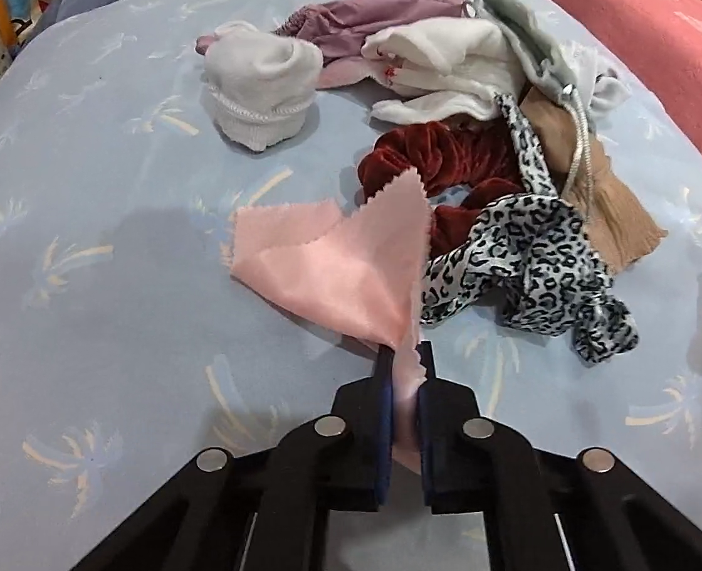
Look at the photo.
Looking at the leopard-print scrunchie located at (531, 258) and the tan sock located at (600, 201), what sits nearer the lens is the leopard-print scrunchie.
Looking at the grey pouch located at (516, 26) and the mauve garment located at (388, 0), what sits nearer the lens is the grey pouch.
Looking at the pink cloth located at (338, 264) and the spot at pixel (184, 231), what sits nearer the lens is the pink cloth located at (338, 264).
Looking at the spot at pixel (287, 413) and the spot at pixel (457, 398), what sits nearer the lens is the spot at pixel (457, 398).
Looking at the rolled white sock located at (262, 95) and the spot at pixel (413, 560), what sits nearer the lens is the spot at pixel (413, 560).
